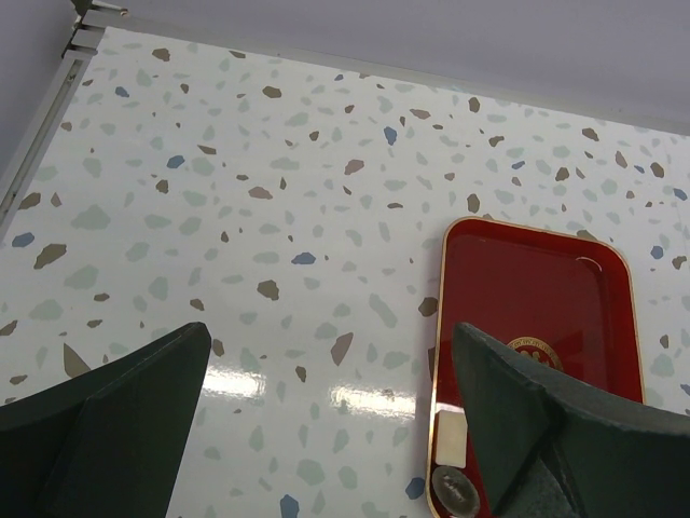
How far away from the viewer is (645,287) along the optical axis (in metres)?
0.380

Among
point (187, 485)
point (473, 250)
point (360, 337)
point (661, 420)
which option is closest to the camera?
point (661, 420)

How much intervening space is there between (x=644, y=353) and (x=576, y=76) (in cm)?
29.5

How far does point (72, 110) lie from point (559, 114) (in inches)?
18.96

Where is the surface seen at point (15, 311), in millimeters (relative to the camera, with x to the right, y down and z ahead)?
(-249, 36, 308)

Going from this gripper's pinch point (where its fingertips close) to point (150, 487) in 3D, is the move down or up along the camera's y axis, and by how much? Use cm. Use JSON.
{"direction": "down", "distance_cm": 3.2}

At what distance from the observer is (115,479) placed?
0.291 ft

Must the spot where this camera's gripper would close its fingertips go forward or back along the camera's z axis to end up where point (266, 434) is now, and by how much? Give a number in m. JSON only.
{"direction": "forward", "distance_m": 0.150}

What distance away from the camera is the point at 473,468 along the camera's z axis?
300 mm

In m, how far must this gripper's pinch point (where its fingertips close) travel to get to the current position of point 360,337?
0.187

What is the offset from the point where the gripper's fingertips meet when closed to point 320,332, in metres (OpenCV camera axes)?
(-0.016, 0.031, 0.181)

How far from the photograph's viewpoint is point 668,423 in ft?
0.201

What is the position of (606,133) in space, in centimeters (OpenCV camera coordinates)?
(27.2, -13.8, 44.5)

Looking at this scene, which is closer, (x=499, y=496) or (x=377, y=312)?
(x=499, y=496)

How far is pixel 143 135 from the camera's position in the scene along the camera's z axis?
1.235ft

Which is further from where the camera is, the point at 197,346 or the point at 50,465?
the point at 197,346

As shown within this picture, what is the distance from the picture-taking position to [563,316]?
35.8 centimetres

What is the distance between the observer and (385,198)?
382 millimetres

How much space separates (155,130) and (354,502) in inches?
13.79

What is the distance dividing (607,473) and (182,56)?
1.555 ft

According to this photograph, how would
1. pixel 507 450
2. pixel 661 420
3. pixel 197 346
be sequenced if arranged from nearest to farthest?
pixel 661 420, pixel 507 450, pixel 197 346

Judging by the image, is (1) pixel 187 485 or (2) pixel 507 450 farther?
(1) pixel 187 485

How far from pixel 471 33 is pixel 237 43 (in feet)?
0.788

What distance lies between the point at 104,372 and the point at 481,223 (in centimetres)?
32.4

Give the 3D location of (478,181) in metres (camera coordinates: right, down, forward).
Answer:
(0.121, -0.077, 0.401)

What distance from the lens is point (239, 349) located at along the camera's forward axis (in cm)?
31.7

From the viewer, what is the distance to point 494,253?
0.375m
